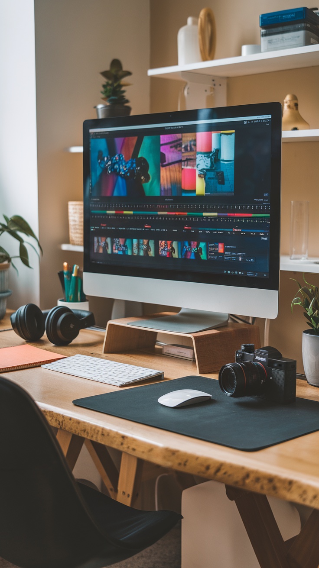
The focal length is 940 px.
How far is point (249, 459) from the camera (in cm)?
159.8
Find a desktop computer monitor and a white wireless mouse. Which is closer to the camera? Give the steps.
Desktop computer monitor: pixel (185, 208), depth ≈ 219.3 cm
White wireless mouse: pixel (183, 398), depth ≈ 184.0 cm
Compare the depths: 184.0 < 219.3
Closer to the camera: white wireless mouse
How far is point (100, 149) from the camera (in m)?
2.373
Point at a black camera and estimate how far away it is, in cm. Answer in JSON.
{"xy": [260, 375], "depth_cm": 187.6}
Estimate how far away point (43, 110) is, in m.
2.736
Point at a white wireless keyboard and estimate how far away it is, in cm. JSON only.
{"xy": [102, 369], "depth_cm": 208.3}
